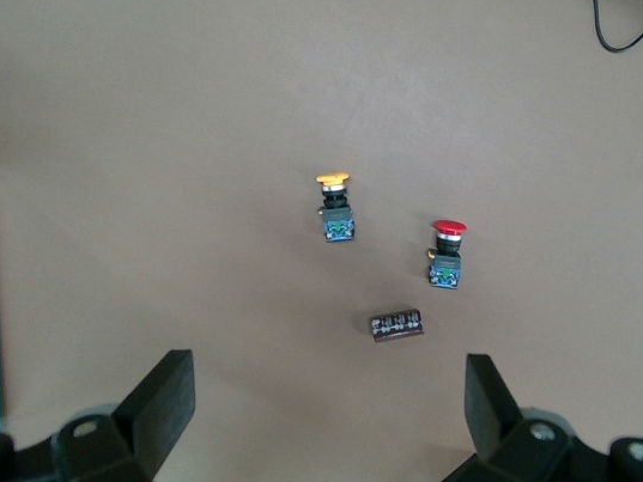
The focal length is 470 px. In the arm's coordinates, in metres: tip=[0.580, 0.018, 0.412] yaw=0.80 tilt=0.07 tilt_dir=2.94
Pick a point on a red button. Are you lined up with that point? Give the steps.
Red button: at (448, 227)
Where the gripper would land: (365, 224)
Offset right in the picture ≈ 0.100 m
Offset up in the picture ≈ -0.001 m
Picture right, in the arm's axes = (cos(yaw), sin(yaw)) = (cos(0.80), sin(0.80)) = (0.697, 0.717)
Picture up, in the arm's axes = (-sin(yaw), cos(yaw)) = (-0.717, 0.697)
Move = offset right × picture right + offset up × picture up = 0.100 × (0.697, 0.717) + (-0.001) × (-0.717, 0.697) = (0.070, 0.071) m
Goal = tip + move = (0.580, 0.018) + (0.070, 0.071) = (0.650, 0.089) m
Length of the move = √(0.070² + 0.071²) = 0.100 m
Lined up (within 0.02 m)? 0.100 ≥ 0.02, so no
